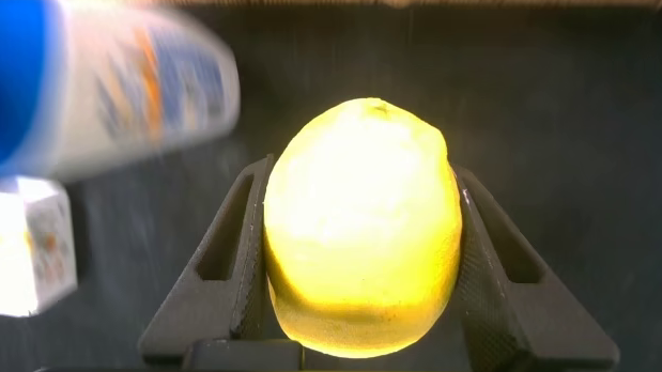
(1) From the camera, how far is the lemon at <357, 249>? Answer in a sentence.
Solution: As far as I can tell, the lemon at <357, 249> is 8.0 centimeters from the camera.
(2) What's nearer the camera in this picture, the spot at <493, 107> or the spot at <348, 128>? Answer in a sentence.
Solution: In the depth comparison of the spot at <493, 107> and the spot at <348, 128>, the closer one is the spot at <348, 128>.
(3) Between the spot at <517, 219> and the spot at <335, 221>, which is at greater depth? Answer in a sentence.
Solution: For the spot at <517, 219> versus the spot at <335, 221>, the deeper object is the spot at <517, 219>.
